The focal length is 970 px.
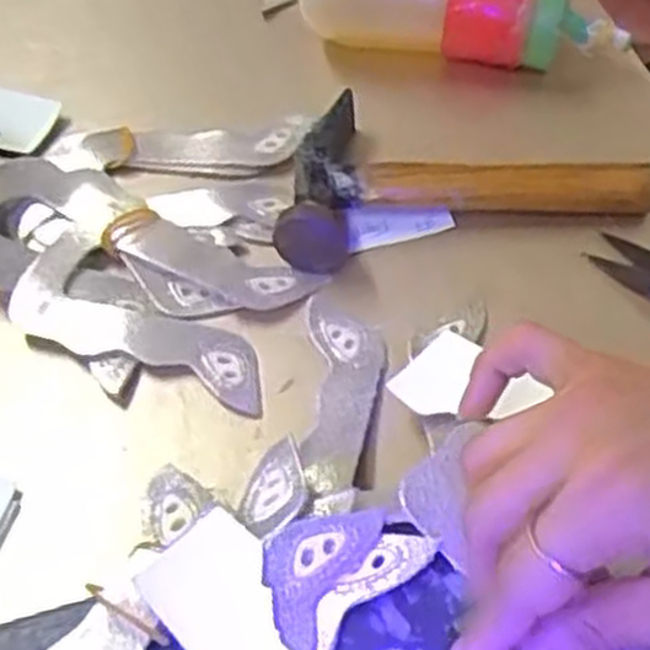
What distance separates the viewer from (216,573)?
0.972 feet

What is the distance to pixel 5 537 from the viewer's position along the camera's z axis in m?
0.350

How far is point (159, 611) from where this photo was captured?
29.2 centimetres

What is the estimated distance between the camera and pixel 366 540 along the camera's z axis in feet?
0.998

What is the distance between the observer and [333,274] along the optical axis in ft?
1.322

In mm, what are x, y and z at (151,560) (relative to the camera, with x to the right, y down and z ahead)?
(-49, 69, 302)

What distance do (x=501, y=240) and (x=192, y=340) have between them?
134 mm

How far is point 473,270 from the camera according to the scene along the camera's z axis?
403mm

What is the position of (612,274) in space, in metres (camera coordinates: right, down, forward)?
(0.119, -0.021, 0.390)

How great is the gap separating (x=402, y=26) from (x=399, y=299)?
15.1cm

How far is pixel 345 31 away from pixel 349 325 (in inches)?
6.68

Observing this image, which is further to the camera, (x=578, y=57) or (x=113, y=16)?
(x=113, y=16)

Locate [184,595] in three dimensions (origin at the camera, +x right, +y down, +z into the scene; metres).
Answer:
(-0.039, 0.077, 0.294)

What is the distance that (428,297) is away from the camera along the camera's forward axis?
39.5cm

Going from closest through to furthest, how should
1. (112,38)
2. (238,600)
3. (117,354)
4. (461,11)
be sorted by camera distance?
(238,600)
(117,354)
(461,11)
(112,38)

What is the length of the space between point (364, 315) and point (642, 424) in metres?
0.167

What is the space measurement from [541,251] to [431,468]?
0.418 feet

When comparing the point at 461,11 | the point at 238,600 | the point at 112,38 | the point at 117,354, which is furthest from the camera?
the point at 112,38

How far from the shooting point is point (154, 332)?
389mm

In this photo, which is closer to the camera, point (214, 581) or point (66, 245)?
point (214, 581)

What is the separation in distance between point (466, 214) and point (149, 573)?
0.200 meters

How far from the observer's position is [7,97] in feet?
1.572

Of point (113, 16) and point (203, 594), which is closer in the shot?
point (203, 594)
